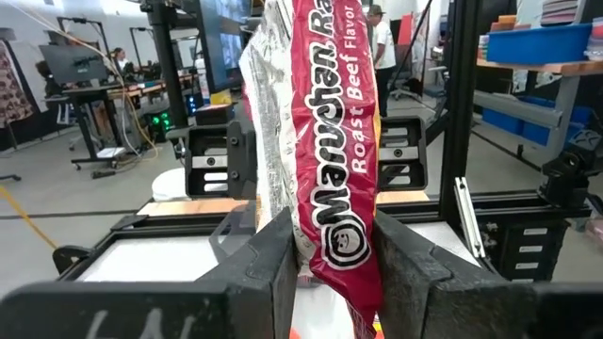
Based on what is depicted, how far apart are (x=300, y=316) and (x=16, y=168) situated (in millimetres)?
5306

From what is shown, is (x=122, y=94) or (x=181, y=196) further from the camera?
(x=122, y=94)

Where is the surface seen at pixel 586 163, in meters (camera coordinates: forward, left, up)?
(0.574, -0.538, 0.017)

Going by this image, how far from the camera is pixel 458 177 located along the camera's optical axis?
595 mm

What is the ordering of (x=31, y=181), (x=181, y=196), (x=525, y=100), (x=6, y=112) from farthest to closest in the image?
(x=6, y=112) > (x=31, y=181) > (x=525, y=100) > (x=181, y=196)

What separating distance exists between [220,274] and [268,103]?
78 millimetres

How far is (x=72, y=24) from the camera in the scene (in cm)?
442.8

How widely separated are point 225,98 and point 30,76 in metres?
5.58

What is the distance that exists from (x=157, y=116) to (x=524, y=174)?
4720mm

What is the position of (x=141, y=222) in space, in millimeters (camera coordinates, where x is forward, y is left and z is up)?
(706, 377, -117)

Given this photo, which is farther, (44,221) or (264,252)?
(44,221)

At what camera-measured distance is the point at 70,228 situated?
254.4cm

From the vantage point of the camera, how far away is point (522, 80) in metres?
2.92

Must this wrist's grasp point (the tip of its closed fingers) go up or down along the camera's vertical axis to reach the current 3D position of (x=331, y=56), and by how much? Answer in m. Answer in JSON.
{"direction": "up", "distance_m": 0.057}

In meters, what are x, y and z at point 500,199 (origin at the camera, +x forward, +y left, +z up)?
(0.674, -0.438, -0.060)

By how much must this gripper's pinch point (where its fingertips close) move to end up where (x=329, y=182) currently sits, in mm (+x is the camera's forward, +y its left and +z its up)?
(-20, 3, 16)

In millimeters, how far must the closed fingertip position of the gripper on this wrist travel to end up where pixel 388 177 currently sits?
142

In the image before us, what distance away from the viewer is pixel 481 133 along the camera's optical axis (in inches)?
145.49

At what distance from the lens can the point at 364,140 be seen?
0.305 feet

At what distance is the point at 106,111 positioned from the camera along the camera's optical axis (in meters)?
3.92

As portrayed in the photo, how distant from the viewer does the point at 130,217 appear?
724mm

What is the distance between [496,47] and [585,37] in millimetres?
493

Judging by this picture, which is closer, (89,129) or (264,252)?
(264,252)

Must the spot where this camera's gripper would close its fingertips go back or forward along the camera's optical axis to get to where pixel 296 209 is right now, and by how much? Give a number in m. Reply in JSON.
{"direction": "back", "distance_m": 0.020}

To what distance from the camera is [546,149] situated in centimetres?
214.2

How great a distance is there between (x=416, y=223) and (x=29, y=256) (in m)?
2.76

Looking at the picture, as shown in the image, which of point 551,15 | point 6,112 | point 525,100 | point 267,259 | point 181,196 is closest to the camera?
point 267,259
